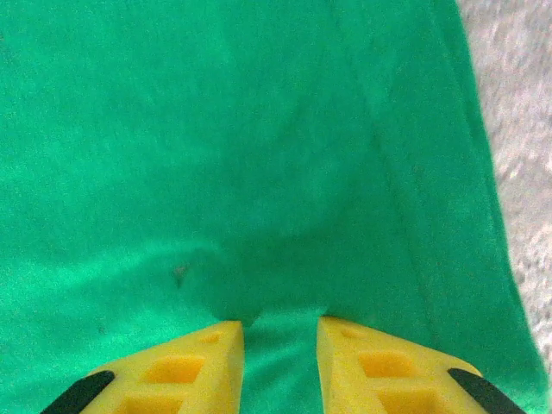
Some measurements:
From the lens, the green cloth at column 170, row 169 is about 9.0 centimetres away.
